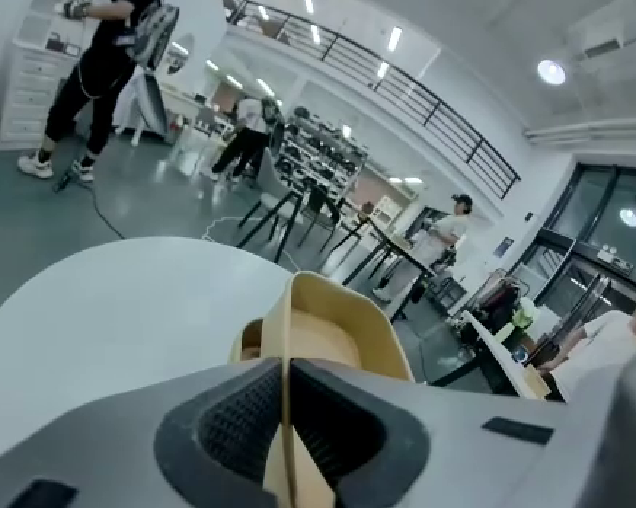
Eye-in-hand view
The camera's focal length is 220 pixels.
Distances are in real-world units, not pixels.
The segment joining the spot at (x=425, y=354) and the spot at (x=453, y=95) has a length of 17.6 feet.
The segment joining the spot at (x=351, y=133) and the spot at (x=294, y=150) has a length of 5.4 feet.
The segment joining the spot at (x=272, y=56) and the spot at (x=88, y=160) has a length of 14.8 feet.
The camera is separated from the spot at (x=425, y=354) by 7.8 feet.
From the viewpoint of this photo, the spot at (x=88, y=160) is 3.1 feet away.
In camera coordinates, the spot at (x=240, y=219) has a depth of 7.0 feet.
